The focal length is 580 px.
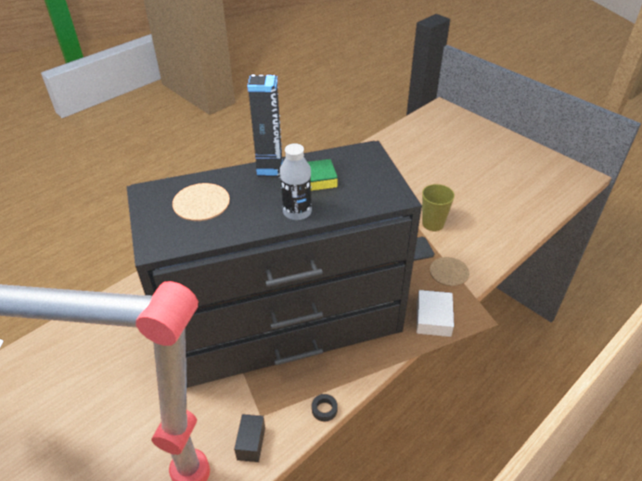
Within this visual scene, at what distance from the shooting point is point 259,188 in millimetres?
1104

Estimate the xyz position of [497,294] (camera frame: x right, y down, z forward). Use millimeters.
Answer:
(714, 217, 2326)

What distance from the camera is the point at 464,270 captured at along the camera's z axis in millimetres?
1463

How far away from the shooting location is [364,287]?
1157mm

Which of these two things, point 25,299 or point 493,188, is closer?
point 25,299

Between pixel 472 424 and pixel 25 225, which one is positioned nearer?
pixel 472 424

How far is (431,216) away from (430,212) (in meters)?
0.013

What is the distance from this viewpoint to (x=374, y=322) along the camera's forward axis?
4.101 feet

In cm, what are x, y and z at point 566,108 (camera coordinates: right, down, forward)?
(74.0, -39.7, 174.2)

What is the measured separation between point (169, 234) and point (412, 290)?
650 mm

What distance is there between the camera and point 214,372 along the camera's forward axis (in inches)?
47.16

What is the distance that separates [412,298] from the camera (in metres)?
1.400

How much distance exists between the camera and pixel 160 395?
2.814 feet

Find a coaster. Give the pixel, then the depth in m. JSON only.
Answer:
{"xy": [449, 272], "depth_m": 1.458}

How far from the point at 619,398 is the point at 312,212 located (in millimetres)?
1520

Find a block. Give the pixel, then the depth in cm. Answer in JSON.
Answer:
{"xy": [250, 437], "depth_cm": 109.3}

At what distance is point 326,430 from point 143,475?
0.358m

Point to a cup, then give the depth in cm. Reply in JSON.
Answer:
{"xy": [434, 211], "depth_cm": 151.4}

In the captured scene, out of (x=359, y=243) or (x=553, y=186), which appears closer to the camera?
(x=359, y=243)

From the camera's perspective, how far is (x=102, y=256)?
2498mm
